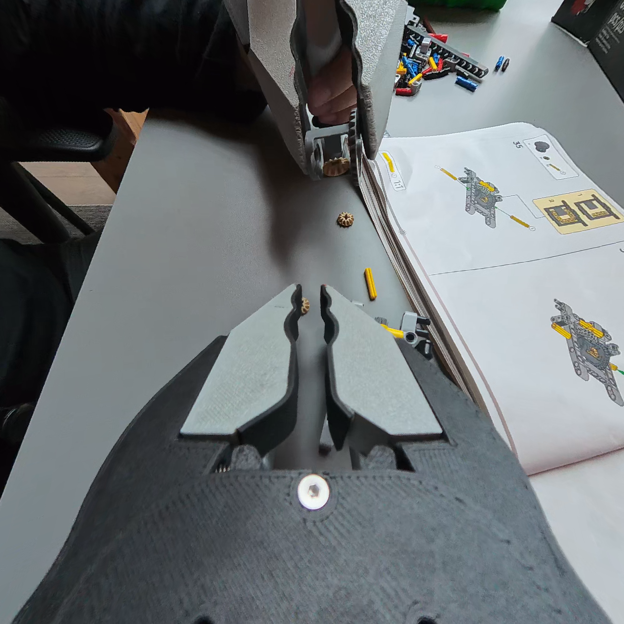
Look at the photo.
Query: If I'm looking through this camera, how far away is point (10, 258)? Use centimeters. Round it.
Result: Approx. 24 centimeters
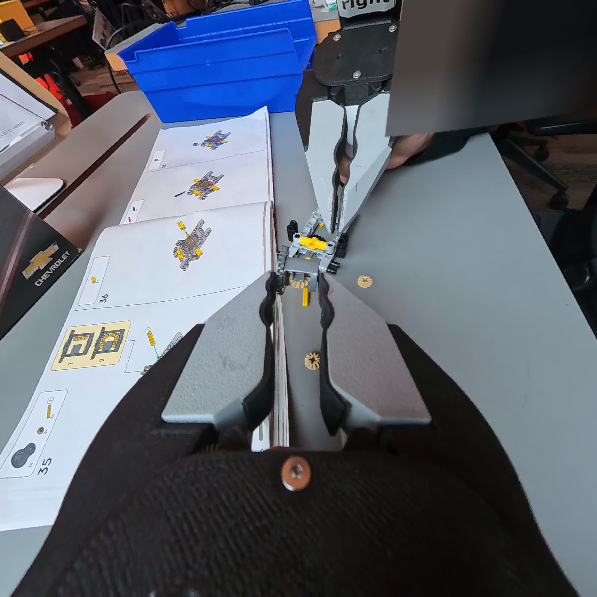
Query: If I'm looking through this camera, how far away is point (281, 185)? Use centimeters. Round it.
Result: Approx. 32 centimeters
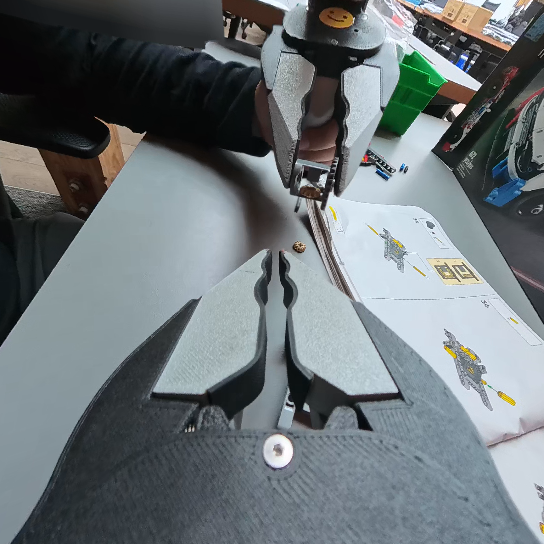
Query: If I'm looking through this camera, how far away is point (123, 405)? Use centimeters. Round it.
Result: Approx. 6 centimeters
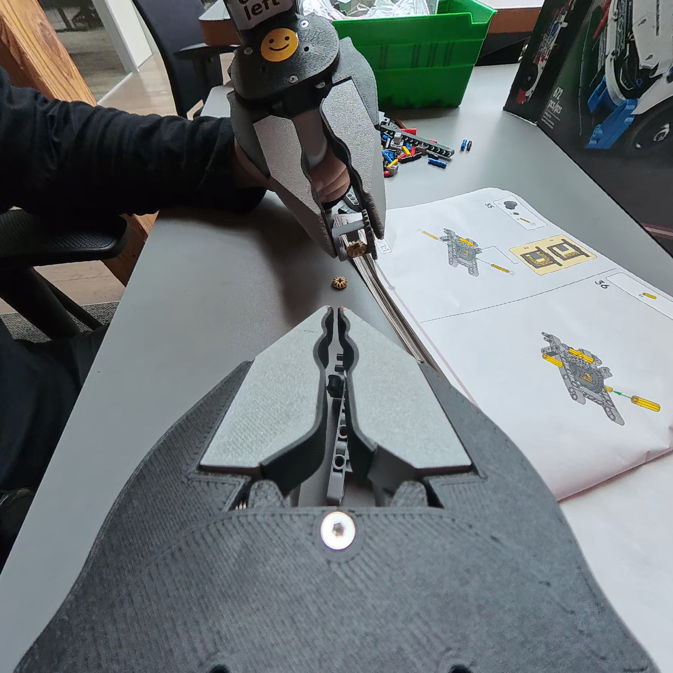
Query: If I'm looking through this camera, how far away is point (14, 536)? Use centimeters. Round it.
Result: Approx. 20 centimeters
